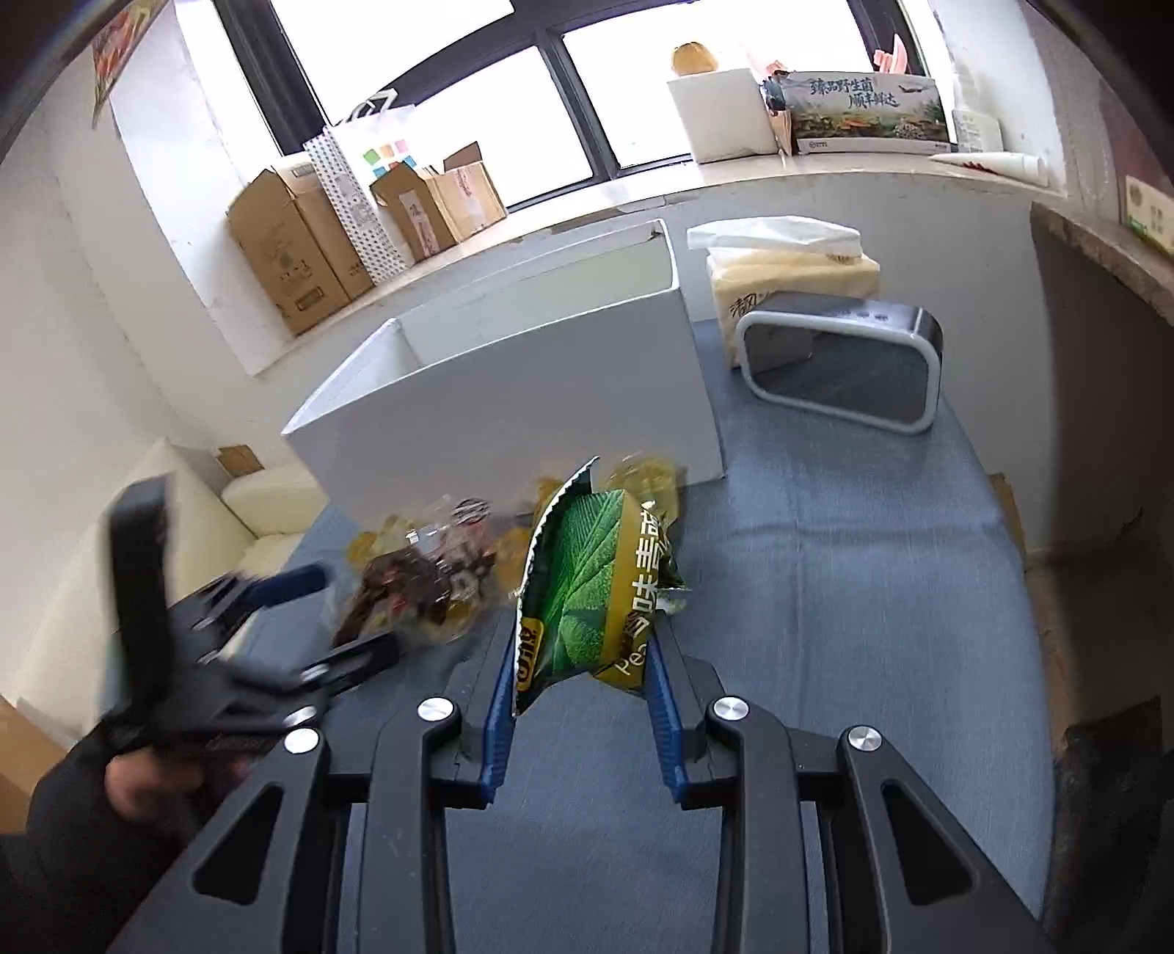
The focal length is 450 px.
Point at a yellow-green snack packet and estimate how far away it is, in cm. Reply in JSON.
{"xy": [596, 548], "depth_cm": 10.6}
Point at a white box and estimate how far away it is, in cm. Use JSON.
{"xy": [560, 359], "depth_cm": 21.4}
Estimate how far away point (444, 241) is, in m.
0.74
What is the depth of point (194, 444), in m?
1.03
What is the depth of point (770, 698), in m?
0.16
